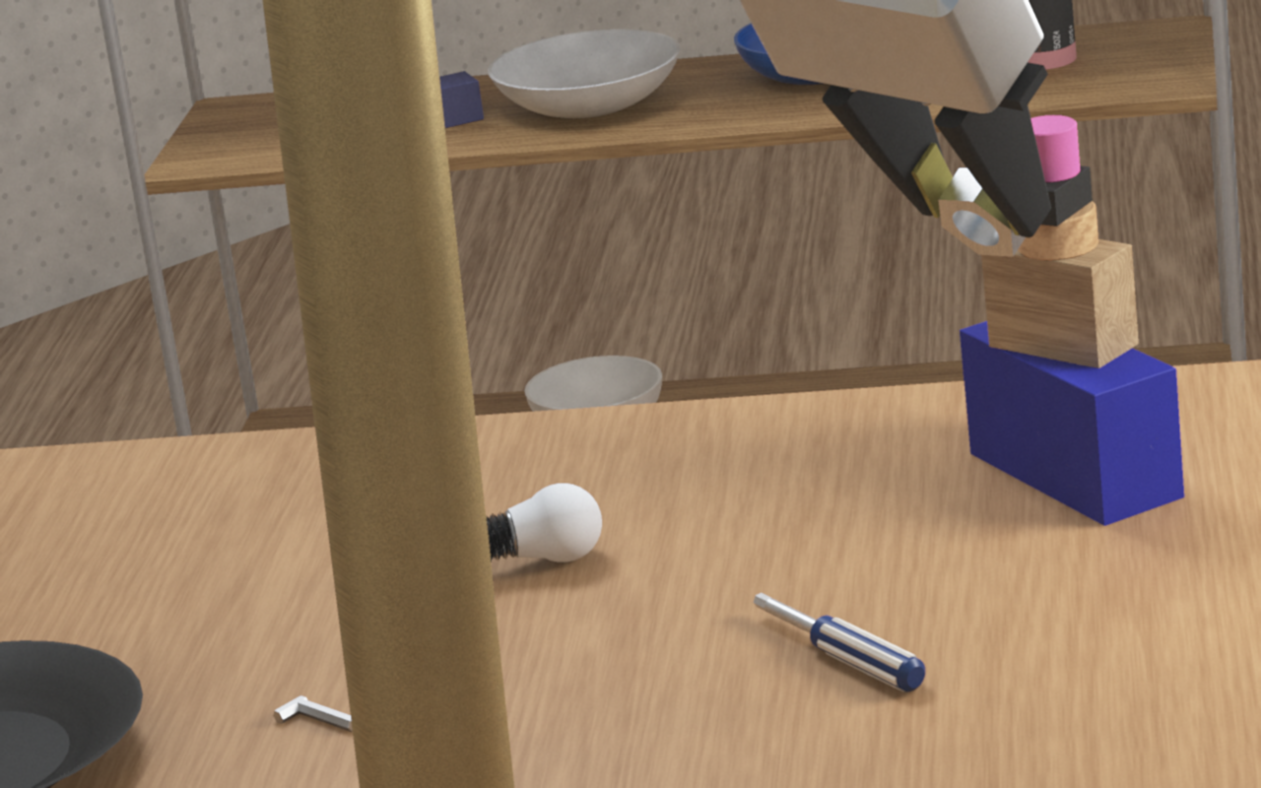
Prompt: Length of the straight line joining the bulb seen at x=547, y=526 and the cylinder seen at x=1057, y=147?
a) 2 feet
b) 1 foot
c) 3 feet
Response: b

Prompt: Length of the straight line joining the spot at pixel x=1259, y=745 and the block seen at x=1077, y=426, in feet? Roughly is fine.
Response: 1 foot

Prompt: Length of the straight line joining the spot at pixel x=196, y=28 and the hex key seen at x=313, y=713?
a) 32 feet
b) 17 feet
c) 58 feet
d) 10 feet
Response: d

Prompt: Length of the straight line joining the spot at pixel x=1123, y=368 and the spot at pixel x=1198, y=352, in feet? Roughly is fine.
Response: 4 feet

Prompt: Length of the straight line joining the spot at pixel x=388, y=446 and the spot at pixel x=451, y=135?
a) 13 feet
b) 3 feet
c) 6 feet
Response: c

